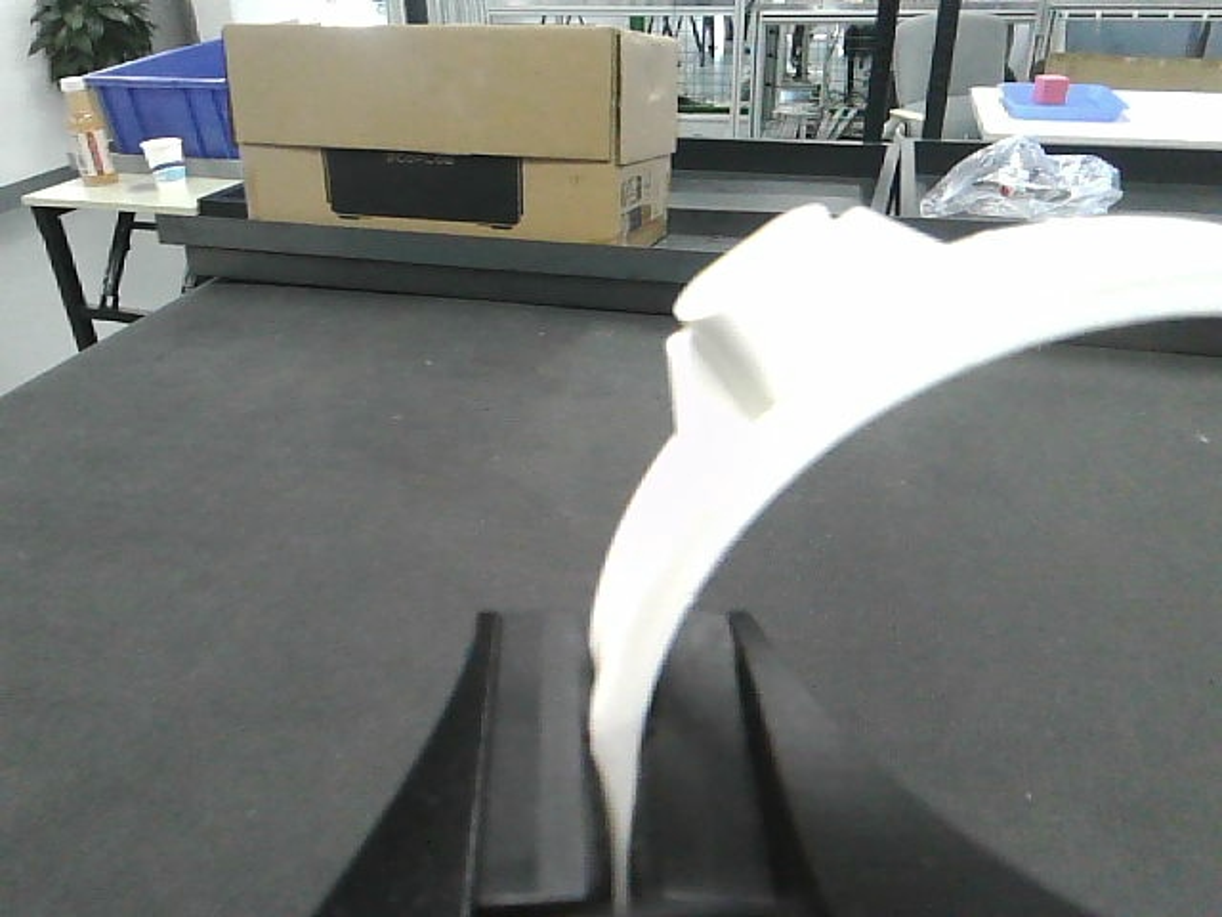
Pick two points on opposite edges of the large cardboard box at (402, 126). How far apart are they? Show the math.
Real size ≈ 51.3 cm
Opposite edges: (234, 120), (674, 137)
Size in pixels = √((674 - 234)² + (137 - 120)²) = 440 px
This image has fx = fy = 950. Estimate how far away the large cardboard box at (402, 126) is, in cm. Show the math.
Distance = focal length × real size / size in pixels = 950 × 51.3 / 440 = 110.8 cm
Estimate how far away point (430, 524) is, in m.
0.70
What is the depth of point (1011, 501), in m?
0.70
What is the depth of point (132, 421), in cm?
87.2
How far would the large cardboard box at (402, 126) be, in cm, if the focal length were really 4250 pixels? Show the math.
Distance = focal length × real size / size in pixels = 4250 × 51.3 / 440 = 495.5 cm
